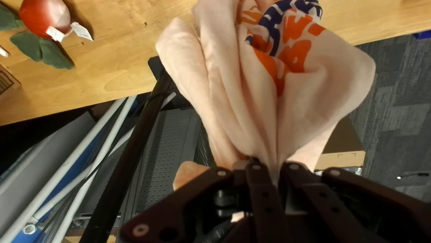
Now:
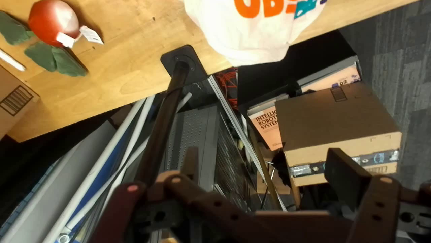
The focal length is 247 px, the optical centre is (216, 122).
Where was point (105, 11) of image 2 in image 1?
[98, 10]
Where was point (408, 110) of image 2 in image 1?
[378, 129]
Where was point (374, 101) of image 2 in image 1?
[345, 120]
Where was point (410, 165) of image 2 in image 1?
[375, 180]
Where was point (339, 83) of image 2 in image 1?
hidden
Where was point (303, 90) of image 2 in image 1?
hidden
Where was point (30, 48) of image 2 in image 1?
[16, 35]
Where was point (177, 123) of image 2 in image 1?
[159, 121]
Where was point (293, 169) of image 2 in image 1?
hidden
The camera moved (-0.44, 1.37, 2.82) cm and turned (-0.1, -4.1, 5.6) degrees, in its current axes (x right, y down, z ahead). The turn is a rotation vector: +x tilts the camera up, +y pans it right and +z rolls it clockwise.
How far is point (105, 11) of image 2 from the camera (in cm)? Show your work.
Same point in image 1: (98, 10)
Lens distortion: small
With the camera's turn undone = (98, 10) rotated by (0.1, 4.1, -5.6) degrees = (109, 24)
Shift in y = 24 − 11 = 13 px
Pixels from centre = 24 − 122 = -98 px
Depth = (focal length × move down − pixels from centre × move ahead) / shift = (247 × 1.37 − (-98) × 2.82) / 13 = (338.39 − (-276.36)) / 13 = 614.75 / 13 = 47.3 cm
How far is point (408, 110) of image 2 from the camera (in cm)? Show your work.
Same point in image 1: (378, 129)
Lens distortion: small
With the camera's turn undone = (378, 129) rotated by (0.1, 4.1, -5.6) degrees = (404, 111)
Shift in x = 404 − 408 = -4 px, too small to triangulate
Depth by eye ≈ 170.8 cm
